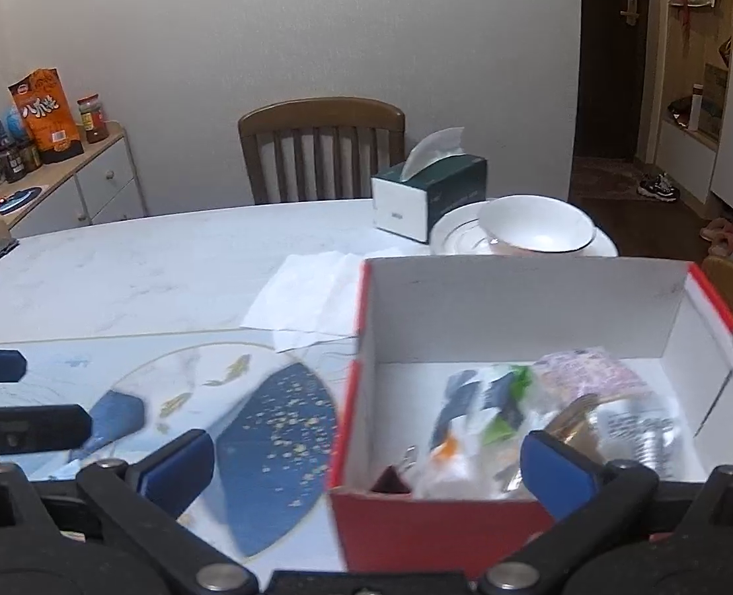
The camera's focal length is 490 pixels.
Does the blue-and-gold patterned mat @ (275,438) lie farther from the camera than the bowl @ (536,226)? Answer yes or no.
no
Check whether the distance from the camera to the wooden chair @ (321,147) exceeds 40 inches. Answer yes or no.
yes
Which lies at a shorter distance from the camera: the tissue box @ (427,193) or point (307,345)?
point (307,345)
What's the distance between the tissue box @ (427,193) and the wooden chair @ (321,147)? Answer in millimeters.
809 millimeters
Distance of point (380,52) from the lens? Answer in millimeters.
1166 millimeters
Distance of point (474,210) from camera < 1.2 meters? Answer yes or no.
yes
